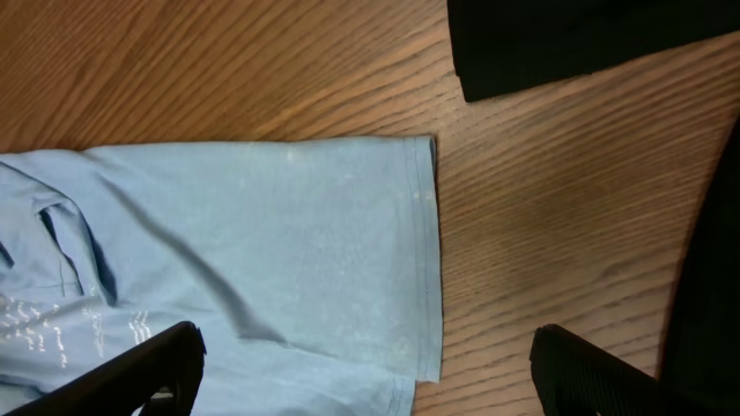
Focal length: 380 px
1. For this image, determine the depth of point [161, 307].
roughly 13.1 in
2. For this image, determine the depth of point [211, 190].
roughly 11.3 in
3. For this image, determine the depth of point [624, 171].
roughly 7.6 in
